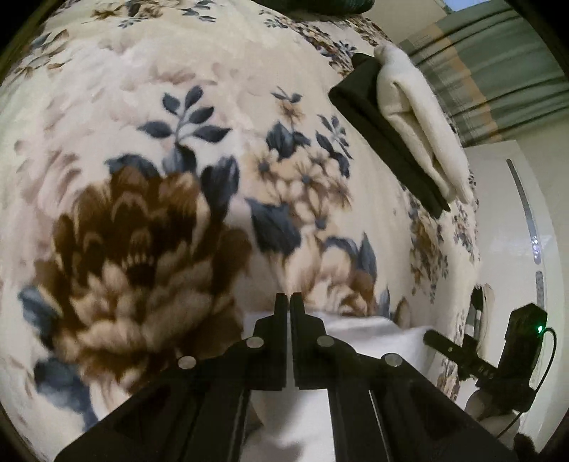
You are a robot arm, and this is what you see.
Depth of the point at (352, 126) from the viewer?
About 10.3 in from the camera.
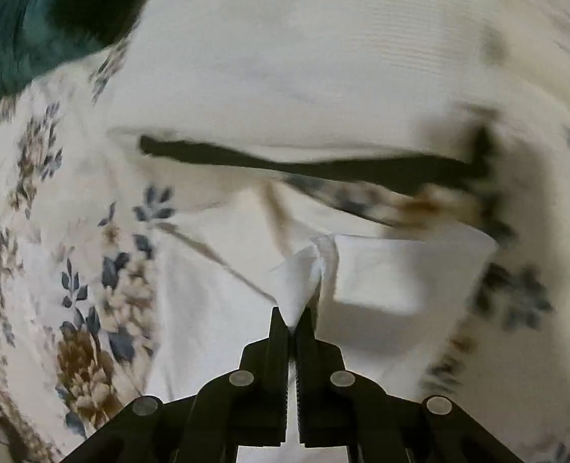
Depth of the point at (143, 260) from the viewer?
About 11.9 in from the camera.
